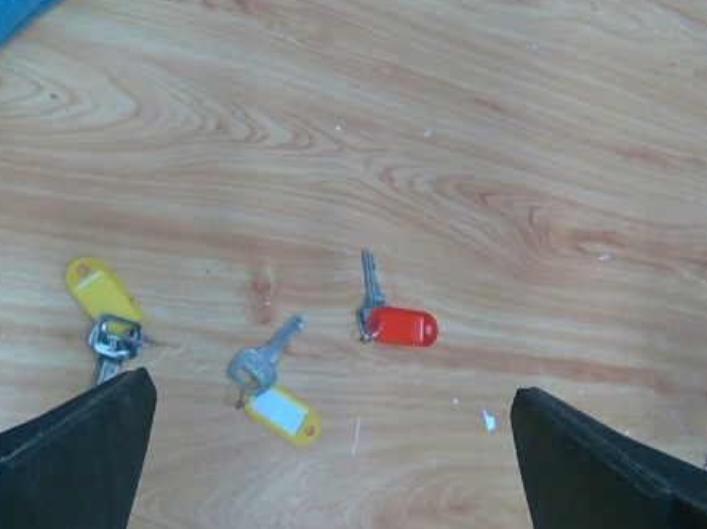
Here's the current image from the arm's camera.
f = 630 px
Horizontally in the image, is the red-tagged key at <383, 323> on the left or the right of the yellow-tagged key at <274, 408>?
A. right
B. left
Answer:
A
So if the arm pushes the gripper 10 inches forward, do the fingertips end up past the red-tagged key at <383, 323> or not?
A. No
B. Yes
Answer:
B
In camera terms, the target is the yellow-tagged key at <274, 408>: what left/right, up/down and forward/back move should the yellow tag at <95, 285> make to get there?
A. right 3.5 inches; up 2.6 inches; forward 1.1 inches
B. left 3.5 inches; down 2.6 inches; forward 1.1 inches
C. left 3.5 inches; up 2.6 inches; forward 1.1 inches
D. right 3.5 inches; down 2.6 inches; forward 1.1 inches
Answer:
D
